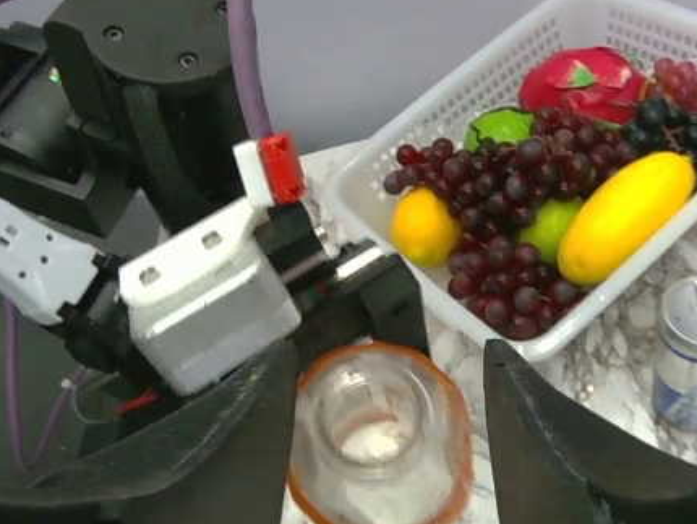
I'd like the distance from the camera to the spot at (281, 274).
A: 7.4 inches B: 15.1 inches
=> A
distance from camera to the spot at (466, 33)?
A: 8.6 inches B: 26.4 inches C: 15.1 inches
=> B
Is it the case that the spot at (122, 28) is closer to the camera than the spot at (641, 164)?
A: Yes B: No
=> A
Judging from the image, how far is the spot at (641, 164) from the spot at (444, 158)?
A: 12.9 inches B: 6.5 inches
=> B
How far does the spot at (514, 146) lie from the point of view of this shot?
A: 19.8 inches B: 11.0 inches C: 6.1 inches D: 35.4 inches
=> A
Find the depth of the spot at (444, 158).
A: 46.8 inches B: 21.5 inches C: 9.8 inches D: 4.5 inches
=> B
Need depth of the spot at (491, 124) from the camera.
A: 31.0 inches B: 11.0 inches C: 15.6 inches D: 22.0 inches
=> D
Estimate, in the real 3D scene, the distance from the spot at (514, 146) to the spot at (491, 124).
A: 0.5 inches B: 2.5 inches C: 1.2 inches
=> B
